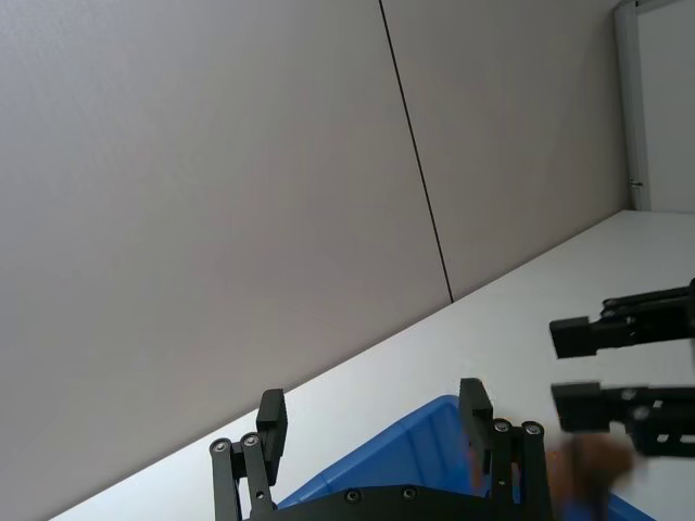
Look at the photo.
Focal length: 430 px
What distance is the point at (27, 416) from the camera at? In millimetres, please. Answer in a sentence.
From the viewpoint of this photo, the point at (27, 416) is 422 mm away.
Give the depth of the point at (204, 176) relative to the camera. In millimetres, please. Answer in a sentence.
The point at (204, 176) lies at roughly 470 mm from the camera.
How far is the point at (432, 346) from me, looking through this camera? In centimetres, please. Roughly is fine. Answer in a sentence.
The distance from the camera to the point at (432, 346) is 56 cm.
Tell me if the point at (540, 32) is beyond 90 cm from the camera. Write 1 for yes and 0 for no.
0
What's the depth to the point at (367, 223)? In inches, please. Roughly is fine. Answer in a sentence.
The depth of the point at (367, 223) is 23 in.
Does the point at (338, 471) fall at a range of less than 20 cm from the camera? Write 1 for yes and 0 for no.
0
